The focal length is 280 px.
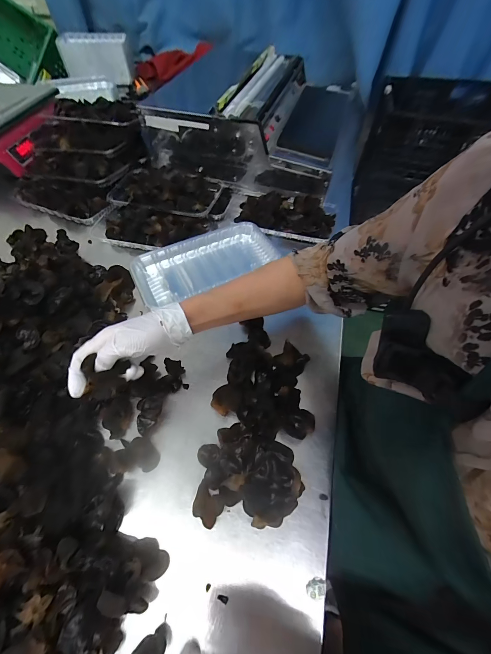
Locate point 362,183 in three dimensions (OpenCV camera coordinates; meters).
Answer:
(0.417, -0.511, 0.991)

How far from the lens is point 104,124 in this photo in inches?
23.88

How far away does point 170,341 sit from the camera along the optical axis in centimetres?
31.7

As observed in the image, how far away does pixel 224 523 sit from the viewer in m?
0.317

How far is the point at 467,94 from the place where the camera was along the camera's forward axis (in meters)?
0.874

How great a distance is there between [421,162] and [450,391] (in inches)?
35.75

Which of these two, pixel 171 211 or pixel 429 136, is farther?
pixel 429 136

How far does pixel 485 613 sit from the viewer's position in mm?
223

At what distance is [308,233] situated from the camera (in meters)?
0.562

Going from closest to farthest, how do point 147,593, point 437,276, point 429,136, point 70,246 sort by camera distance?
point 437,276, point 147,593, point 70,246, point 429,136

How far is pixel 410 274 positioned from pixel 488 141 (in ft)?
0.339

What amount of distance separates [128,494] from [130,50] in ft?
4.658

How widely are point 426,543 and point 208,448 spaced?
0.235 m

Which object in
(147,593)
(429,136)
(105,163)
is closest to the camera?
(147,593)

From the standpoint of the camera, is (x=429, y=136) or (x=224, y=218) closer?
(x=224, y=218)

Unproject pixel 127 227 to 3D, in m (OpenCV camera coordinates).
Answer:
(-0.234, -0.198, 0.553)

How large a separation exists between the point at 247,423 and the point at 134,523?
0.546 ft

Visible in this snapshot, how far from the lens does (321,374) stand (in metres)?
0.424

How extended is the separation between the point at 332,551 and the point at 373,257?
0.316 metres

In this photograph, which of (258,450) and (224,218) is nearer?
(258,450)

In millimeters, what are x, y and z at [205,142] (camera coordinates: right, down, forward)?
(-89, -411, 620)

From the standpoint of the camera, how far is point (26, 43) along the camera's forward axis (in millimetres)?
1102

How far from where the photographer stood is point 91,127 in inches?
24.09
